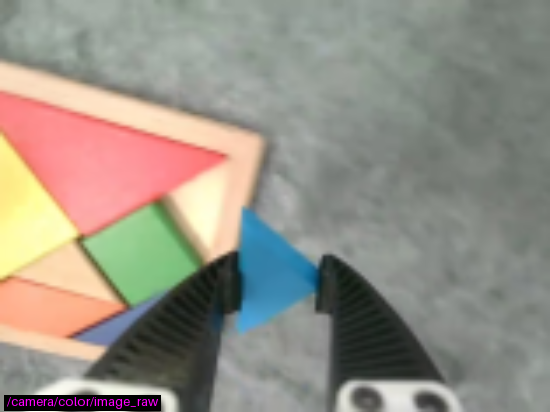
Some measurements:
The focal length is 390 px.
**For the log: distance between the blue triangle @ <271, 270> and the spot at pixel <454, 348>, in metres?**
0.124

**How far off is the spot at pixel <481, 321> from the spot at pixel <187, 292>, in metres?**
0.150

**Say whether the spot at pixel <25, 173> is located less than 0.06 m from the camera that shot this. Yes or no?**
no

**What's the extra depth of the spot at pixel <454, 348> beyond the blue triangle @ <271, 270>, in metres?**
0.070

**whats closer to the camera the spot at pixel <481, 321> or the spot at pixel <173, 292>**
spot at pixel <173, 292>

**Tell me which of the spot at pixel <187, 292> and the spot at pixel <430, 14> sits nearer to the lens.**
spot at pixel <187, 292>

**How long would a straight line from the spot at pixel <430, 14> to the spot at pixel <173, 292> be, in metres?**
0.134

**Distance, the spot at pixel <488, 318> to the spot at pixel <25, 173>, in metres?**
0.213

